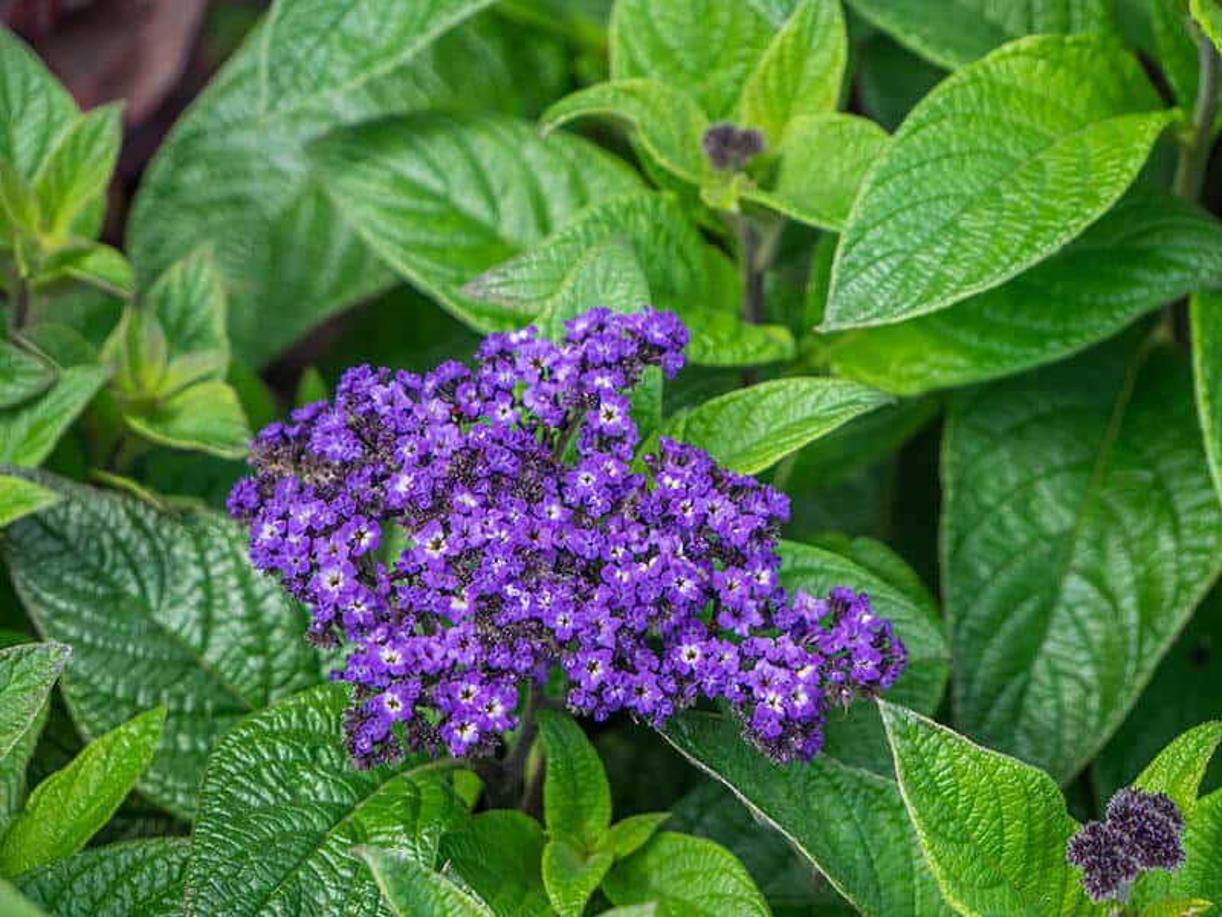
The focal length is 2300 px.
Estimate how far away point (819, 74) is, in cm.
38.6
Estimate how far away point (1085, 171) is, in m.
0.36
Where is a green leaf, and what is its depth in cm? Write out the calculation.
Position in the image: (992, 176)
Edges: (824, 320), (1135, 60)
Size in pixels = sqrt((1135 - 824)^2 + (320 - 60)^2) = 405 px
Real size: about 6.3 cm
Depth = focal length * real size / size in pixels = 2300 * 6.3 / 405 = 35.8 cm
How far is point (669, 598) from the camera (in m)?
0.31
